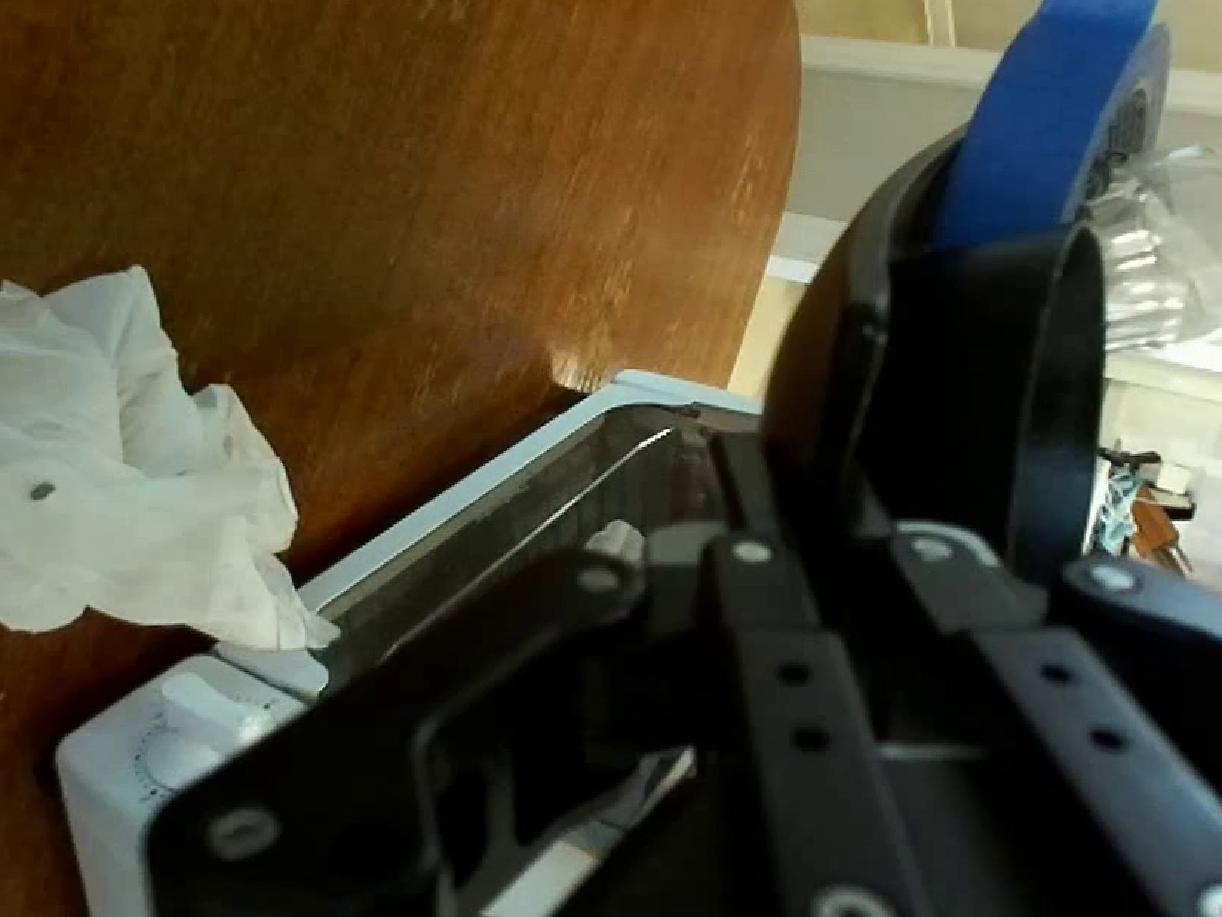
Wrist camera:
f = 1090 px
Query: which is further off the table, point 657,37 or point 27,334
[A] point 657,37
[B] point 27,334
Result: B
